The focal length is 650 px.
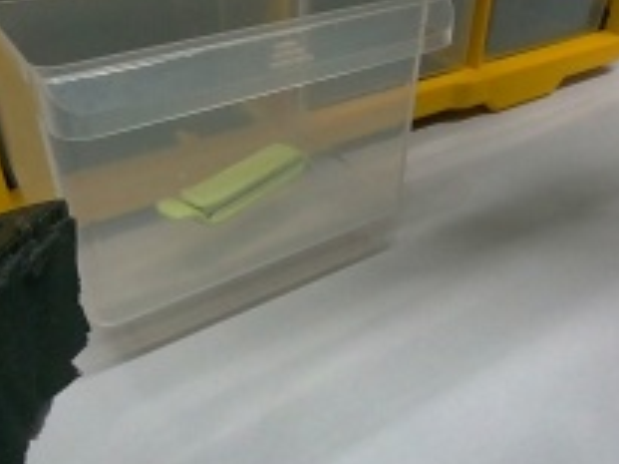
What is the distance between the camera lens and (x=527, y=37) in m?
0.365

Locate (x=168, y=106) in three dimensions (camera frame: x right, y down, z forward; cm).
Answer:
(-3.2, -2.9, 14.9)

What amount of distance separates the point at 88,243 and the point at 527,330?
0.145 metres

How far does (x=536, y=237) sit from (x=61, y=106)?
196 millimetres

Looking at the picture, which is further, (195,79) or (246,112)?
(246,112)

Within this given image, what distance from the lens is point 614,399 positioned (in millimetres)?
198

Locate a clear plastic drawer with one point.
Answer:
[201,130]

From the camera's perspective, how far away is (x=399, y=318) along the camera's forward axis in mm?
226

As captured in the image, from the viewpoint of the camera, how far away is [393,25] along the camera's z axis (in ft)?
0.588

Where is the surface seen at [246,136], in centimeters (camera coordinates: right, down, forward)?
(-1.8, -2.7, 18.3)

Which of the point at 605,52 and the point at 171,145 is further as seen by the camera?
the point at 605,52

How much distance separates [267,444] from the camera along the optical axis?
185mm

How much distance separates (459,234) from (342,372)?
0.294 feet

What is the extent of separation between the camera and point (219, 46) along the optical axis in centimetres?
15.4

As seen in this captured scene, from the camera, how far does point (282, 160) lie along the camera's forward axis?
0.194 metres

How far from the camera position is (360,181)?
0.716 ft

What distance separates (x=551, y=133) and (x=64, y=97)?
0.274 metres

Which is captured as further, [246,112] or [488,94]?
[488,94]
